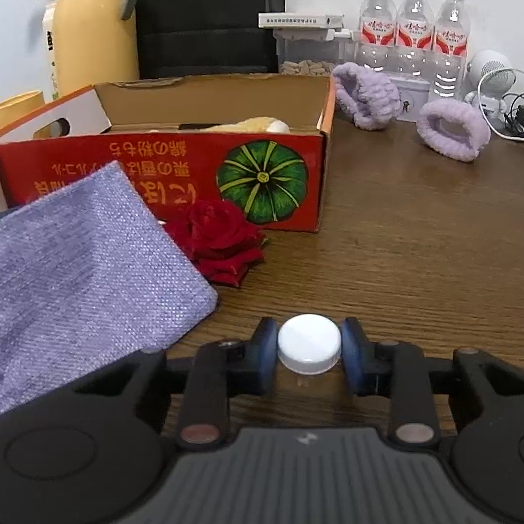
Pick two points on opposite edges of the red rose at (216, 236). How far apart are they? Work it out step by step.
Actual size ≈ 5.2 cm
Opposite edges: (184, 206), (249, 268)
Size in pixels = √((249 − 184)² + (268 − 206)²) = 90 px
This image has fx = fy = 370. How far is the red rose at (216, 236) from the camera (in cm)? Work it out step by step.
Depth = focal length × actual size ÷ size in pixels = 370 × 5.2 ÷ 90 = 21.4 cm
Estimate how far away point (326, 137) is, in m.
0.21
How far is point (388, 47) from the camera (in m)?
0.53
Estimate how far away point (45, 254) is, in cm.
13.7
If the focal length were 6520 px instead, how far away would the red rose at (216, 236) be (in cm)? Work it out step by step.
Depth = focal length × actual size ÷ size in pixels = 6520 × 5.2 ÷ 90 = 376.7 cm
